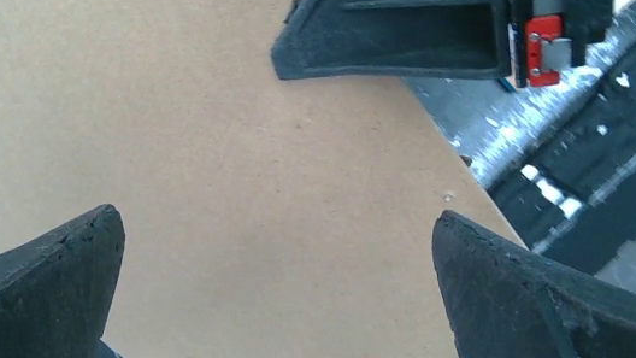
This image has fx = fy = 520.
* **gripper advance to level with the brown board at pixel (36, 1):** 3.9 inches
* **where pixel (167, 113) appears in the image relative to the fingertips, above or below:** above
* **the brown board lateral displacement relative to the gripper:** left by 3.9 inches
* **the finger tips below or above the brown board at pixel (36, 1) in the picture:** below
